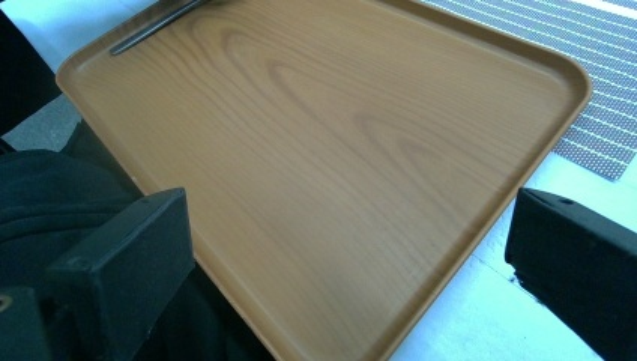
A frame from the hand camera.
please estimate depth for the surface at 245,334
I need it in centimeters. Its depth is about 17.5 centimeters.
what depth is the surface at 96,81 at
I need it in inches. 12.0 inches.
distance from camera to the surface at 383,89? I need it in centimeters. Depth: 24.7 centimeters.
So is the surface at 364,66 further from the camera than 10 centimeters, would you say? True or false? True.
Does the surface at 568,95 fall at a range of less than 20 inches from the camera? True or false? True.
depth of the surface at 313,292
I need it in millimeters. The depth is 178 millimeters.
